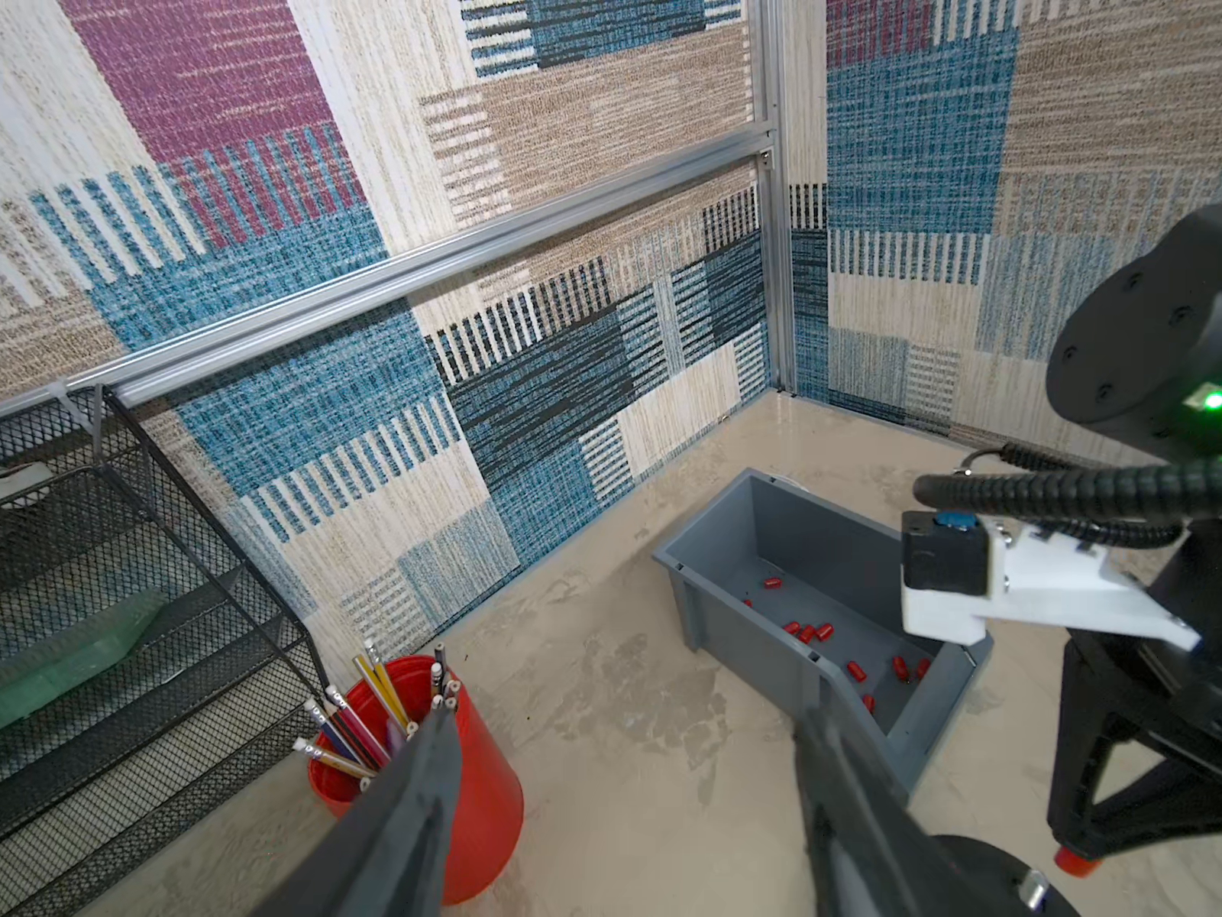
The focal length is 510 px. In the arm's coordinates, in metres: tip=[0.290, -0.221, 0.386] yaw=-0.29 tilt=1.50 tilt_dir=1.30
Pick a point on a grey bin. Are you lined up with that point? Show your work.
Grey bin: at (723, 619)
Going straight down, the gripper lands: below the picture
Offset right in the picture ≈ 0.020 m
Offset up in the picture ≈ 0.268 m
Picture right, in the arm's axes = (cos(yaw), sin(yaw)) = (cos(-0.29), sin(-0.29)) = (0.958, -0.286)
Picture up, in the arm's axes = (-sin(yaw), cos(yaw)) = (0.286, 0.958)
Move = offset right × picture right + offset up × picture up = 0.020 × (0.958, -0.286) + 0.268 × (0.286, 0.958) = (0.096, 0.251) m
Target = tip + move = (0.290, -0.221) + (0.096, 0.251) = (0.386, 0.030) m
Distance to move = √(0.096² + 0.251²) = 0.269 m
Lined up (within 0.02 m)? 0.269 ≥ 0.02, so no
